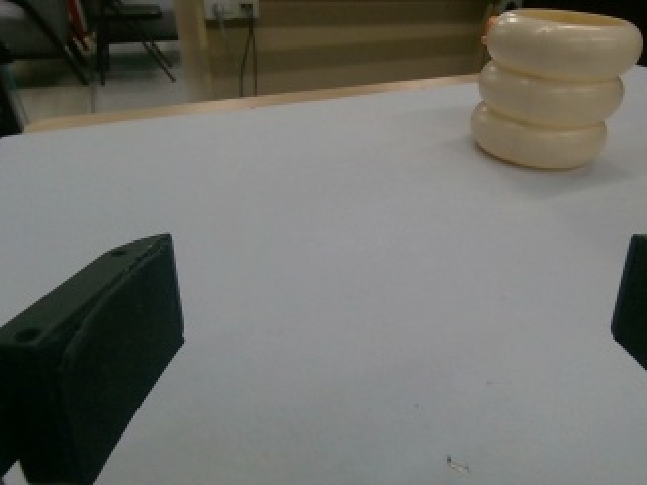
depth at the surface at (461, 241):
9.7 in
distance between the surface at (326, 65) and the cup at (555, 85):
57.2 in
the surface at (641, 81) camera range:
21.3 in
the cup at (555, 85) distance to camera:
11.3 in
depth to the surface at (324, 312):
7.9 in
